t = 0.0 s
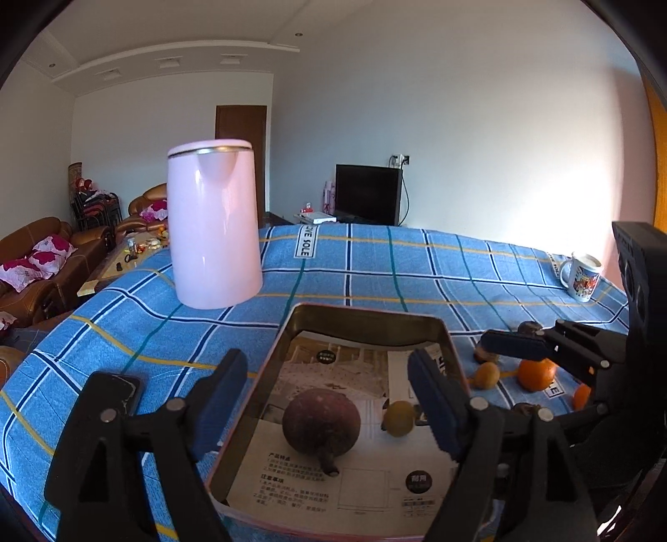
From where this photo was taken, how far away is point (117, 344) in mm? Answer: Approximately 213 millimeters.
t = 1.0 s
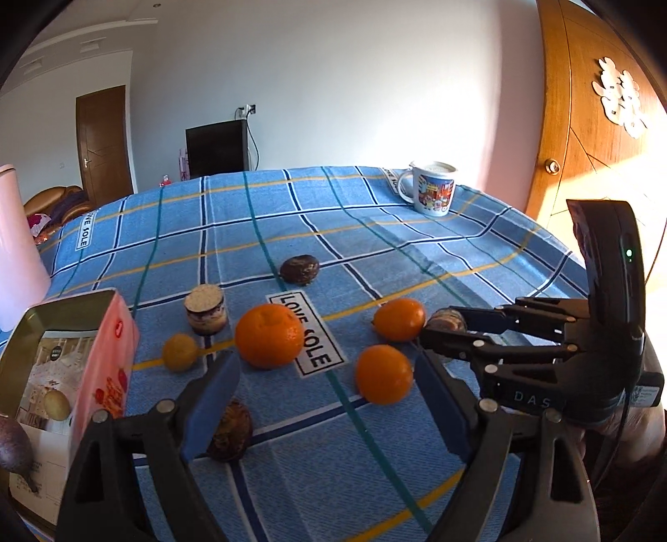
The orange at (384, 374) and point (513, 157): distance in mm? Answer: 1161 millimeters or so.
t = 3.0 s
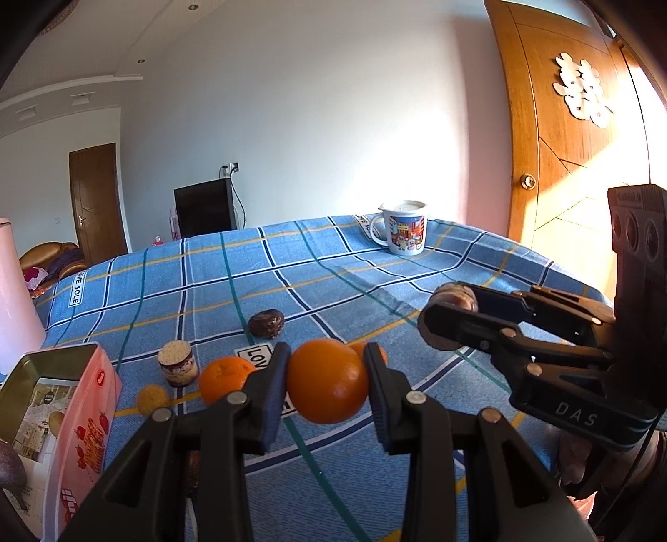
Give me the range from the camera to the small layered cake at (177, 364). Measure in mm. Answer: The small layered cake at (177, 364) sits about 176 millimeters away.
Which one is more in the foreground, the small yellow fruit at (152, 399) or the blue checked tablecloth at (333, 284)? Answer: The small yellow fruit, I think.
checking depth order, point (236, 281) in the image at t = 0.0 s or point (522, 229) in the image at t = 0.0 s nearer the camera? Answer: It looks like point (236, 281) in the image at t = 0.0 s is nearer.
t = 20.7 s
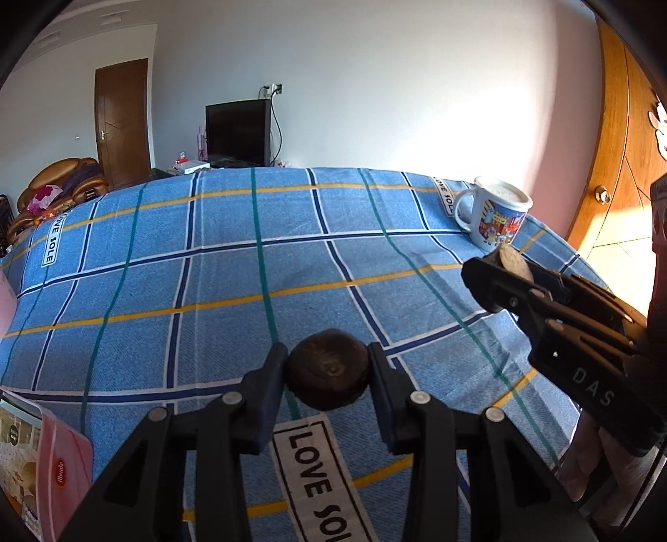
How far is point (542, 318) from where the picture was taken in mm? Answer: About 75 millimeters from the camera.
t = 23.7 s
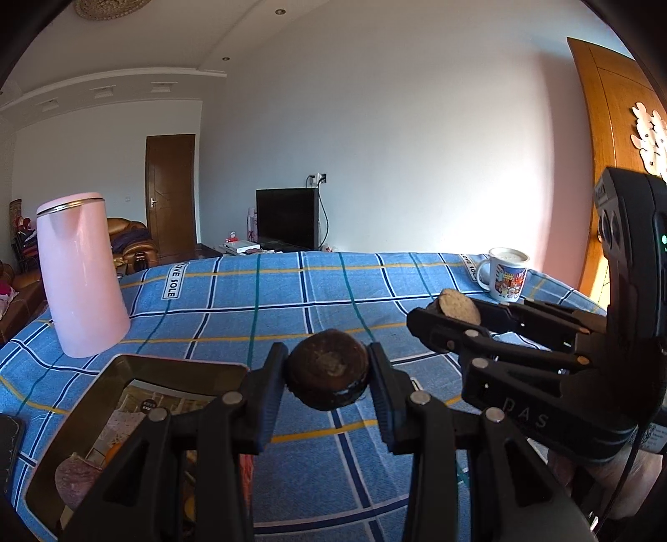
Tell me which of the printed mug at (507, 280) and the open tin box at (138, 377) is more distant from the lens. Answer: The printed mug is further away.
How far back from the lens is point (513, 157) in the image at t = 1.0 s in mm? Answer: Around 770 millimeters.
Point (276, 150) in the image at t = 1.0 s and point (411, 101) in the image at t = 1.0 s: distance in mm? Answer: ~910 millimeters
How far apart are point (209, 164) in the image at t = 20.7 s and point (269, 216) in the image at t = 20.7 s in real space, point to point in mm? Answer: I'd say 1885 millimeters.
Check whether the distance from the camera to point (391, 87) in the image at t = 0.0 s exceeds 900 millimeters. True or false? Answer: True
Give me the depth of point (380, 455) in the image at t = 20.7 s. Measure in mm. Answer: 120 millimeters.
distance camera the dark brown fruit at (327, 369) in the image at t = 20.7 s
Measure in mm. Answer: 102 millimeters, roughly.
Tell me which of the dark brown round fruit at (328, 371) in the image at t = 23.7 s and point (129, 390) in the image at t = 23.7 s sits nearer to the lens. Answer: Closer: the dark brown round fruit at (328, 371) in the image at t = 23.7 s
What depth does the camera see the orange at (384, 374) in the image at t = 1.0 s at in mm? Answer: Somewhere near 138 millimeters.
